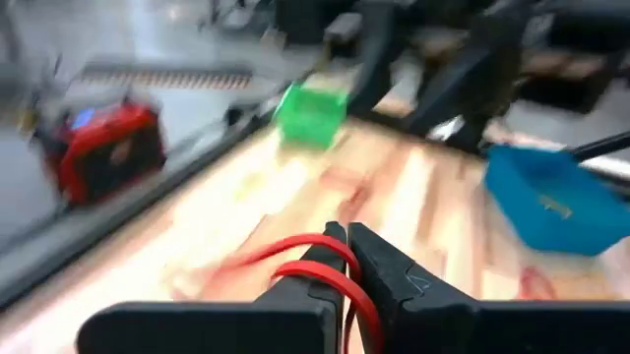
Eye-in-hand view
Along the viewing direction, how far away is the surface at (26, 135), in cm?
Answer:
191.0 cm
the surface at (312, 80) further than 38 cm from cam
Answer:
yep
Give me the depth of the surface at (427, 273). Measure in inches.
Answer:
2.7 in
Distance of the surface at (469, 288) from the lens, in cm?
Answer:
36.2 cm
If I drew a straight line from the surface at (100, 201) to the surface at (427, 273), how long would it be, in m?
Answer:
1.769 m
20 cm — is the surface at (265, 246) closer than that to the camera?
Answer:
nope
